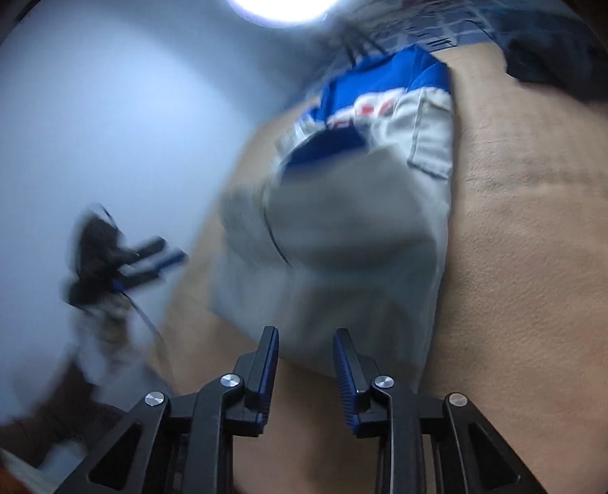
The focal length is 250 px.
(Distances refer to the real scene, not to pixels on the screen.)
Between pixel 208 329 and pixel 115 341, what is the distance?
163mm

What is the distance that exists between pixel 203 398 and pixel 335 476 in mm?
186

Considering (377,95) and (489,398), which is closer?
(489,398)

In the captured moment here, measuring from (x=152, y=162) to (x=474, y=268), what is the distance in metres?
0.703

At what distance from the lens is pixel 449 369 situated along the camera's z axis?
14.3 cm

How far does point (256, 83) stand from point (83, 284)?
81.7 cm

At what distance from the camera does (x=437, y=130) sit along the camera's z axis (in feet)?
0.760

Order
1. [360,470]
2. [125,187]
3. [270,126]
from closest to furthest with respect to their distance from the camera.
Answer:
[360,470] → [125,187] → [270,126]

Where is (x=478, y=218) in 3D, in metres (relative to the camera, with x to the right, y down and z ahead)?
(0.146, -0.026, 0.173)

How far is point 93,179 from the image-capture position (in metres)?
0.442

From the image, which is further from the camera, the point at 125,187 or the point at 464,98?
the point at 125,187

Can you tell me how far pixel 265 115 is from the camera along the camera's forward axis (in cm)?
78.1

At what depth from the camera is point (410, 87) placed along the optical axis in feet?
0.987

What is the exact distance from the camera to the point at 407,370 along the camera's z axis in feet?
0.458

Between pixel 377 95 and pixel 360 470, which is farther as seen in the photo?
pixel 377 95

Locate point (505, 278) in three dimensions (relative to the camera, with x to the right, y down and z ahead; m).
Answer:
(0.148, 0.020, 0.139)

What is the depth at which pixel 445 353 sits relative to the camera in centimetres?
15.0

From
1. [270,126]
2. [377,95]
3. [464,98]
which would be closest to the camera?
[464,98]

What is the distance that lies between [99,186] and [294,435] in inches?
25.89

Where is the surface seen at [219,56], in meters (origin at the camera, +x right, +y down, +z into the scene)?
(-0.276, -0.649, 0.633)

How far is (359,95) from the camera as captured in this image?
41.3 centimetres

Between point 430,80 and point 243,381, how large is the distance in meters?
0.397

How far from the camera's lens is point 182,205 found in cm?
62.3
